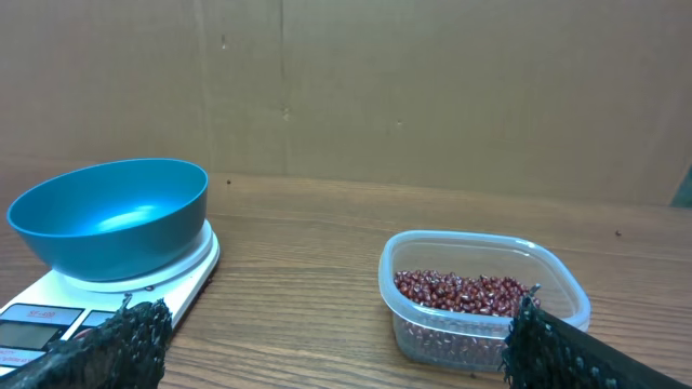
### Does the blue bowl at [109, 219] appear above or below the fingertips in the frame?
Above

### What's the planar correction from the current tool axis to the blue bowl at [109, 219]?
Left: 26.6 centimeters / down: 12.1 centimeters

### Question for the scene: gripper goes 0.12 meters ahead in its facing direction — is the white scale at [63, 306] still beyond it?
Yes

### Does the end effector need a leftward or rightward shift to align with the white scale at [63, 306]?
Left

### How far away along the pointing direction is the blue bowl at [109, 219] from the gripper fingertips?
27.3 centimeters

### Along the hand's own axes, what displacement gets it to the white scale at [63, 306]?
Left: 25.1 centimeters / down: 15.0 centimeters / forward: 16.6 centimeters

